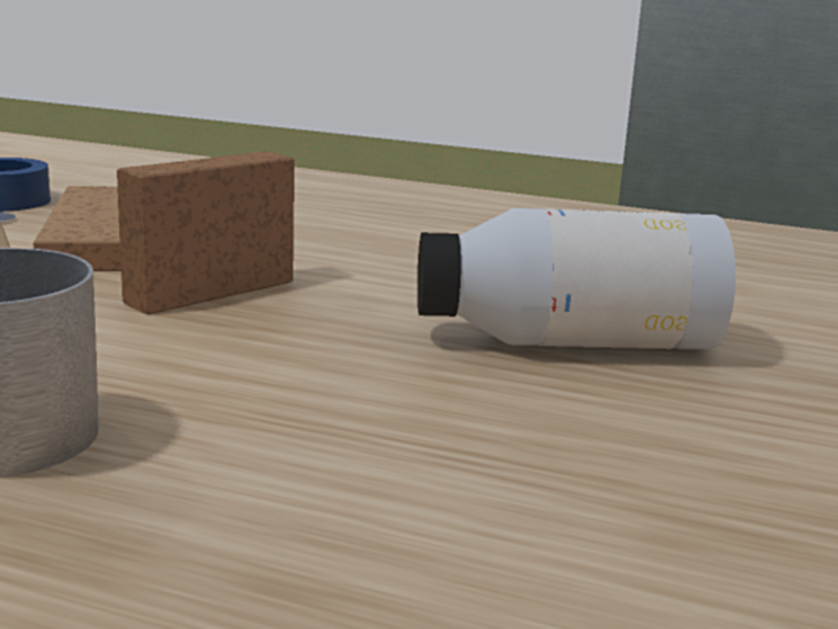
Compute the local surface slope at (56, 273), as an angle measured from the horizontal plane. 90°
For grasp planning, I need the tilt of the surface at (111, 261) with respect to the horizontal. 90°
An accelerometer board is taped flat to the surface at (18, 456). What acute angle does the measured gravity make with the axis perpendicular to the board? 89°
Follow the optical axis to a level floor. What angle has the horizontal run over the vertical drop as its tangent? 71°
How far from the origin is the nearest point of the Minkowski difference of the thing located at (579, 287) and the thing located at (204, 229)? 6.9 cm
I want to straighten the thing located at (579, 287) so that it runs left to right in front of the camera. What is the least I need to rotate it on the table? 4°
